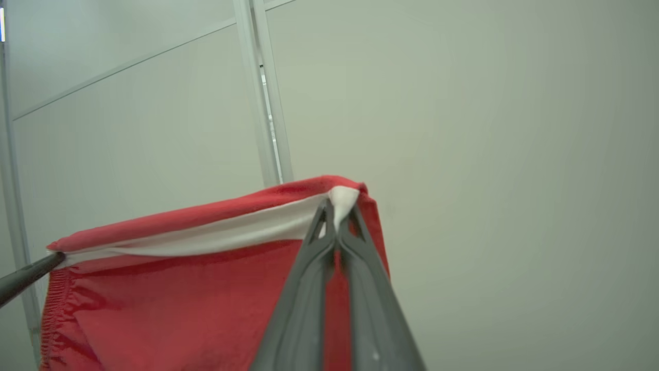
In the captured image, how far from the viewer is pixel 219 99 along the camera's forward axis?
58.6 cm

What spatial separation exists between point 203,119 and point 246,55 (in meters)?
0.179

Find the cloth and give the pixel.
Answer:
(180, 299)

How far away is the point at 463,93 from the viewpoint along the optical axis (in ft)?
1.575

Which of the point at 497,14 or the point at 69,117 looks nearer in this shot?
the point at 497,14

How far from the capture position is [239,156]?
0.590 m

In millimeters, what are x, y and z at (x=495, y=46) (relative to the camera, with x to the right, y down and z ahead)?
(307, -255, 458)

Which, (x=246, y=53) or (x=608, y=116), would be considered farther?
(x=246, y=53)

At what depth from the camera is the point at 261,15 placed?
0.552 metres

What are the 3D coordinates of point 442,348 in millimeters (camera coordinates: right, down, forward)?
(248, 358, 545)

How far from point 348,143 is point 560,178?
0.410m

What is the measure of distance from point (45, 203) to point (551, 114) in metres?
1.305

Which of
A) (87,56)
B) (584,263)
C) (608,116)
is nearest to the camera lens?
(608,116)

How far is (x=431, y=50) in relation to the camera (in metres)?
0.486

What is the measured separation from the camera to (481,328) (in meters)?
0.529

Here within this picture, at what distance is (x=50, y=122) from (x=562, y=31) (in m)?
1.251

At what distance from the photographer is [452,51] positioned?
0.477 meters

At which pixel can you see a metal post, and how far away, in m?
[262,103], 0.575 m

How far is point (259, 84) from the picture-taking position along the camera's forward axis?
572 mm
